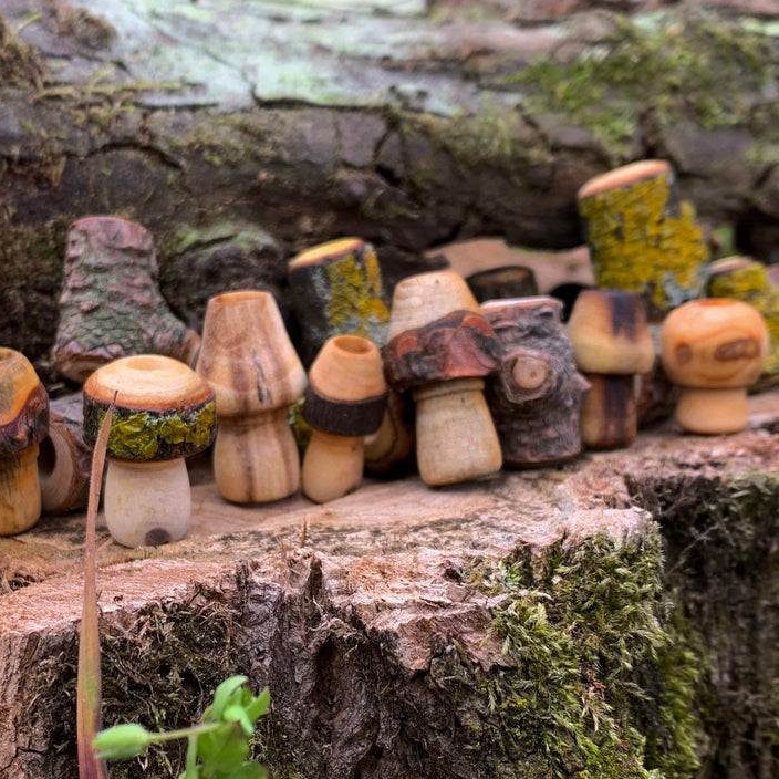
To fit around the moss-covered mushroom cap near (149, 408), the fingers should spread 2.5 cm.
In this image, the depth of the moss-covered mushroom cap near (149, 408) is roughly 27.1 cm.
